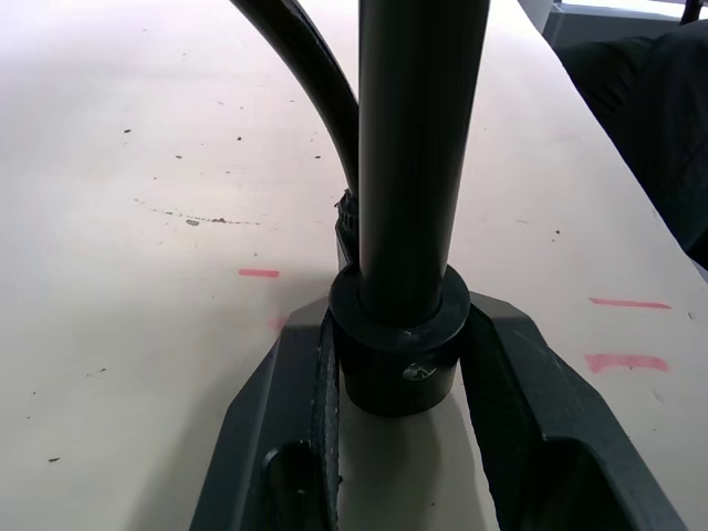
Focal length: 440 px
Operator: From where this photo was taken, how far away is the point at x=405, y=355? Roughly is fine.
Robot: Its depth is about 8 cm.
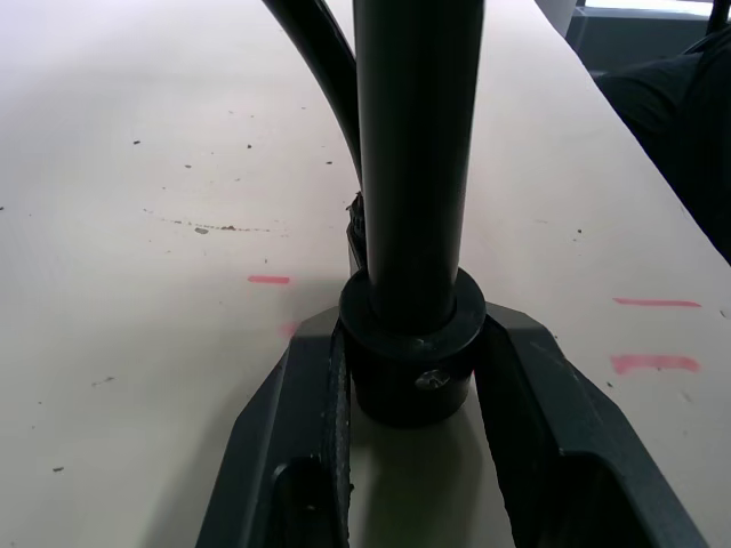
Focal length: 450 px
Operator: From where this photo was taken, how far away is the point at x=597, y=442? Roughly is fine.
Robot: Its depth is about 6 cm.
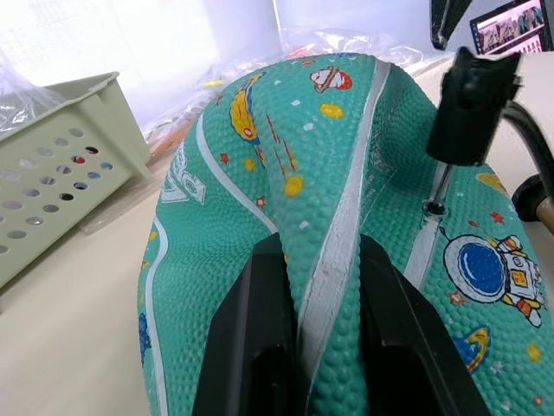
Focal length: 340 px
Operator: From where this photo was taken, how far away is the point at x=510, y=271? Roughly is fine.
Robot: Its depth is about 11 cm.
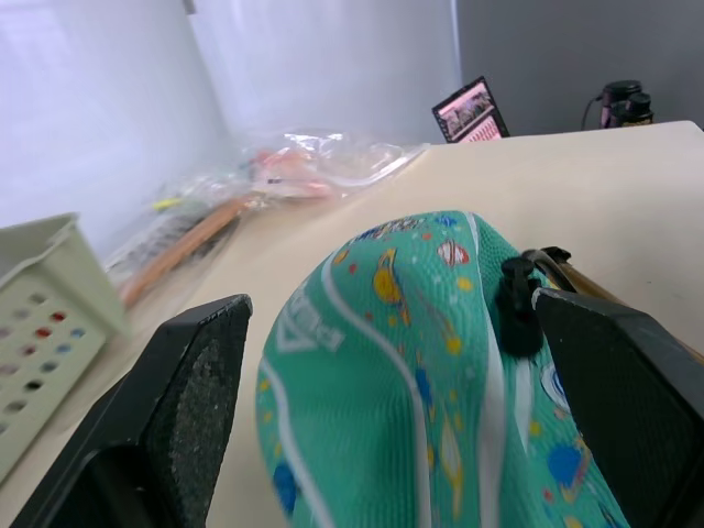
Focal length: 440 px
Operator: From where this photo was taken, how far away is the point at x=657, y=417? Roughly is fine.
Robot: Its depth is about 6 cm.
